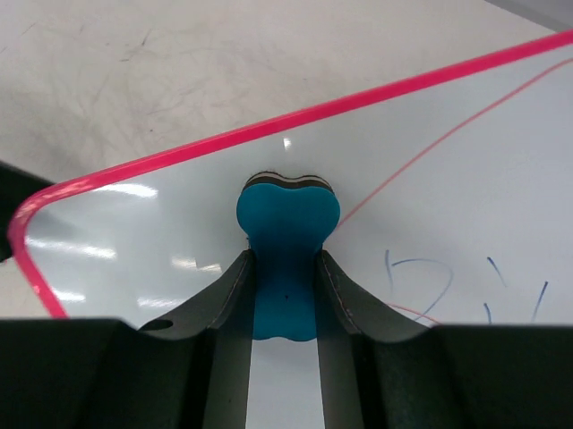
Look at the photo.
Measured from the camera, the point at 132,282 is 16 centimeters away.
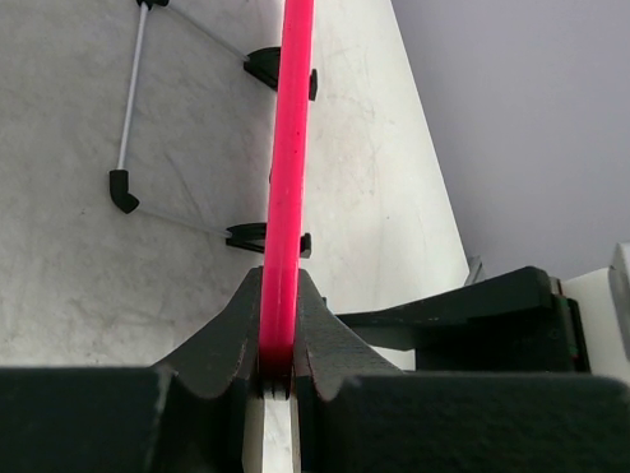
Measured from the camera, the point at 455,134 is 78 centimeters away.
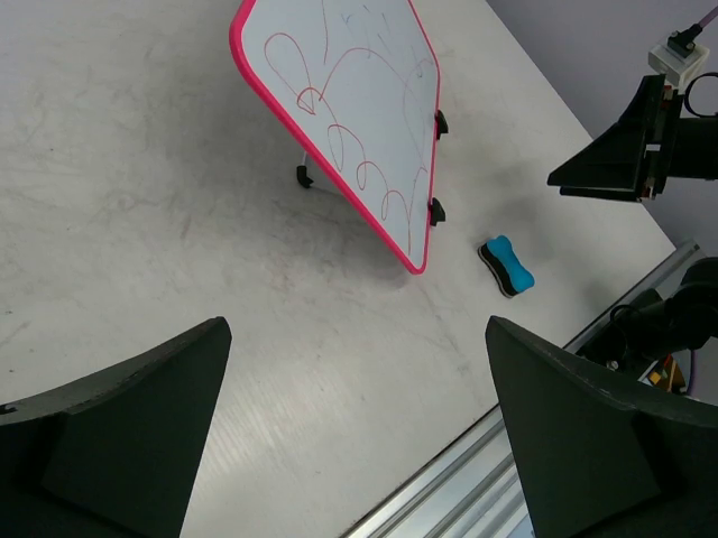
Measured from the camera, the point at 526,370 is 11 centimeters away.
